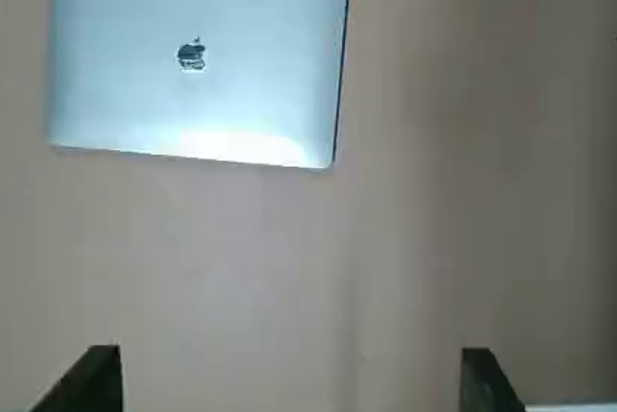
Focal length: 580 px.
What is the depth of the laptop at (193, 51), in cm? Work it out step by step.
Actual size ≈ 30.5 cm
Edges: (49, 39), (341, 64)
Size in the image = √((341 - 49)² + (64 - 39)²) = 293 px
Depth = focal length · actual size / size in the image = 580 · 30.5 / 293 = 60.4 cm
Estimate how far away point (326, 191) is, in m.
0.611
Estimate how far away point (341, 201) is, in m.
0.612
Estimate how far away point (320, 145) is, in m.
0.604
